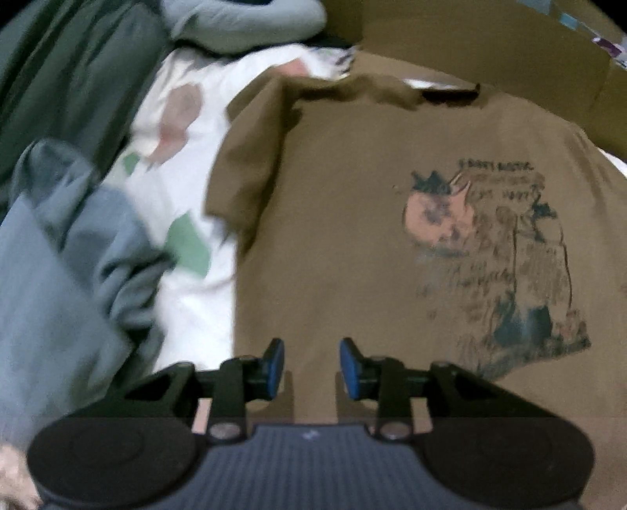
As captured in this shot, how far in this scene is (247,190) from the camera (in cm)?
26.2

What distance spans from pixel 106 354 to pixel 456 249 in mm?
320

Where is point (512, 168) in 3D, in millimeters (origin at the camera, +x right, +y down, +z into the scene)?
(253, -139, 292)

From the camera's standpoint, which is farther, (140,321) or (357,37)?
(357,37)

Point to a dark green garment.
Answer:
(66, 70)

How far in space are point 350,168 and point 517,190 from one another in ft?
0.679

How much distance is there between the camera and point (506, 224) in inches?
10.37

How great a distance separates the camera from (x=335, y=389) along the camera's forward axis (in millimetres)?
215

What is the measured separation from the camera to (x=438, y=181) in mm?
289

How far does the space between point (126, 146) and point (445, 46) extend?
0.611 meters

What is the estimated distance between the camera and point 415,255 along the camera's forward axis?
0.257 metres

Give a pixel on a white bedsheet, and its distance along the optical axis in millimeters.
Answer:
(188,314), 252 millimeters

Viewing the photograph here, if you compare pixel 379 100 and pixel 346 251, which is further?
pixel 379 100

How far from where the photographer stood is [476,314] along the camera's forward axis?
0.754 ft

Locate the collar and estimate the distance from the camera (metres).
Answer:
[450,91], 0.345 metres

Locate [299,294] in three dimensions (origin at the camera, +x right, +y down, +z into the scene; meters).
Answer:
(-0.012, 0.014, 0.249)

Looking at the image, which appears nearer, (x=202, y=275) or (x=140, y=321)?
(x=140, y=321)

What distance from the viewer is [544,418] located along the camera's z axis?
0.166 ft

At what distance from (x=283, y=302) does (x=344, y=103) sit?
27.2 centimetres

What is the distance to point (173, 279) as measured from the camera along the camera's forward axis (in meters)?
0.261

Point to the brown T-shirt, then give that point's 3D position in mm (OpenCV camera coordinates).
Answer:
(352, 219), at (37, -56, 276)
